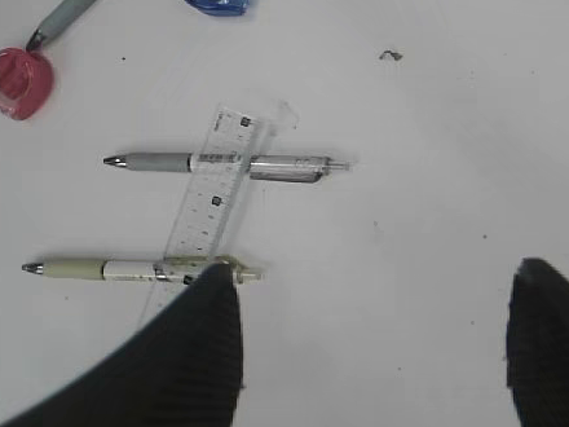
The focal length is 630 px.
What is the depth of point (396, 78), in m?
0.380
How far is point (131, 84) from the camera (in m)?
0.399
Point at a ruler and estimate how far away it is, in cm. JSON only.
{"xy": [216, 177], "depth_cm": 37.9}
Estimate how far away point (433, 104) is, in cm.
37.7
